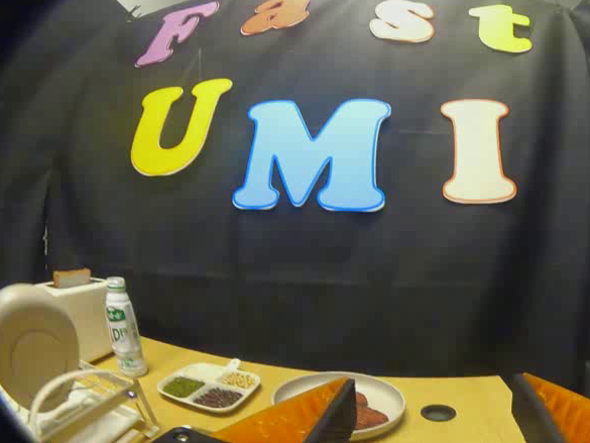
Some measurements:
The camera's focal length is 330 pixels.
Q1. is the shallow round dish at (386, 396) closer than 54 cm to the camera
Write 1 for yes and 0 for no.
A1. 1

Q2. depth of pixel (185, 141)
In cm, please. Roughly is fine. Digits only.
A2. 81

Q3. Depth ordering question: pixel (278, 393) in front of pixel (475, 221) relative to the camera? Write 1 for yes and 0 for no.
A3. 1

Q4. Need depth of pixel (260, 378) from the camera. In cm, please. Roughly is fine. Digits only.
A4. 55

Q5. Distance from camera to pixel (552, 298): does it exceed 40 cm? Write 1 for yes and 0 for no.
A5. 1

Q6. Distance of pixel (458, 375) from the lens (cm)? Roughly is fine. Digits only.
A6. 57

